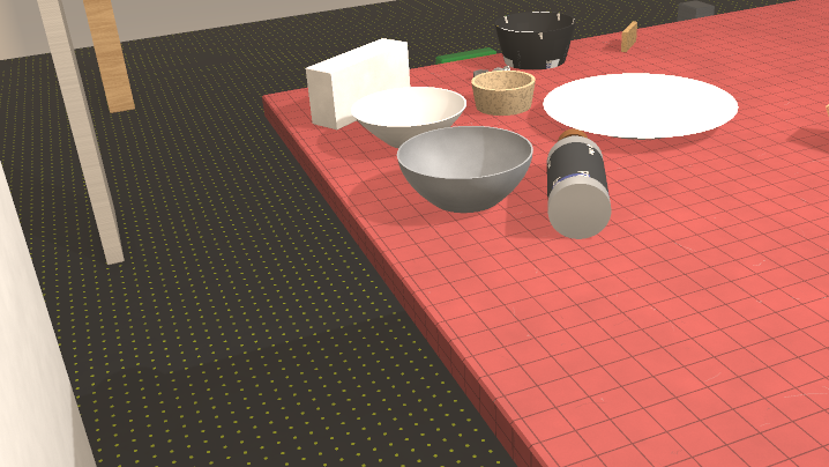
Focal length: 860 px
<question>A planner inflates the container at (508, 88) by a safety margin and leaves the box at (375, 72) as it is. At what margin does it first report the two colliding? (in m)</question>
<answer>0.087 m</answer>
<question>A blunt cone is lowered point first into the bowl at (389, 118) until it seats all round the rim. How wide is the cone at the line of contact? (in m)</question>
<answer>0.119 m</answer>
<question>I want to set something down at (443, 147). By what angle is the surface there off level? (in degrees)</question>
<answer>64 degrees</answer>
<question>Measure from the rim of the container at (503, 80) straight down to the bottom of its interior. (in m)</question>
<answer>0.029 m</answer>
